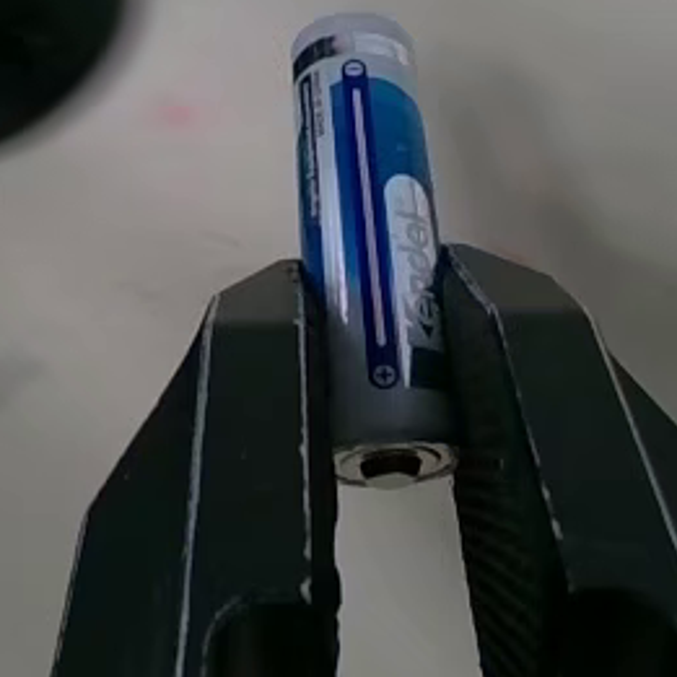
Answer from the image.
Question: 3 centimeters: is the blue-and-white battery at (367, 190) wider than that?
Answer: nope

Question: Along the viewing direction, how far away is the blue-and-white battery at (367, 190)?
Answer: ~10 centimeters

